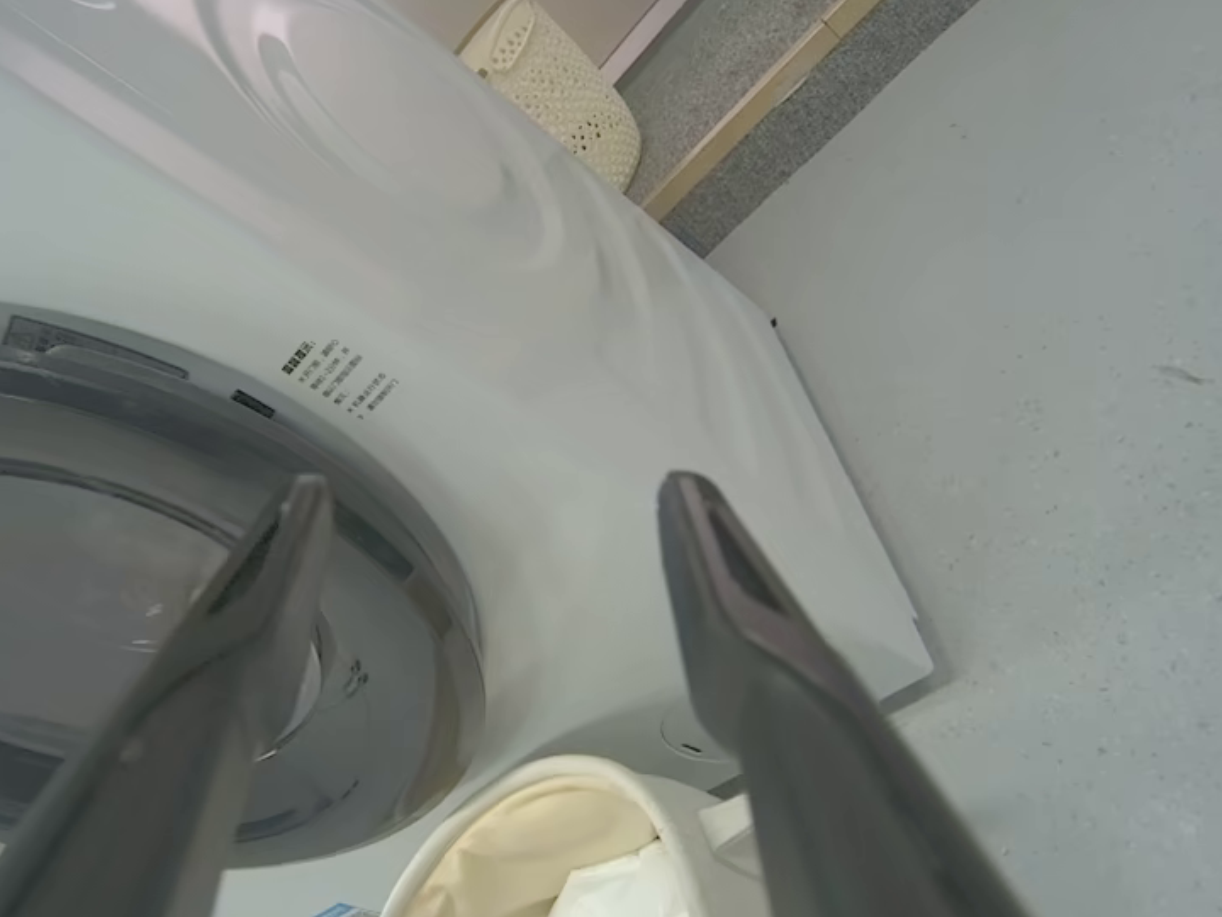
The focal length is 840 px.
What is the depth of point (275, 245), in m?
0.357
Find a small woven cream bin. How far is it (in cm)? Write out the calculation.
Location: (518, 51)
Endpoints: (485, 15), (635, 165)
Size in pixels = √((635 − 485)² + (165 − 15)²) = 212 px
Real size ≈ 26.4 cm
Depth = focal length × real size ÷ size in pixels = 840 × 26.4 ÷ 212 = 104.6 cm
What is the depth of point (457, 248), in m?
0.466
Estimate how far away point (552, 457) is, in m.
0.421
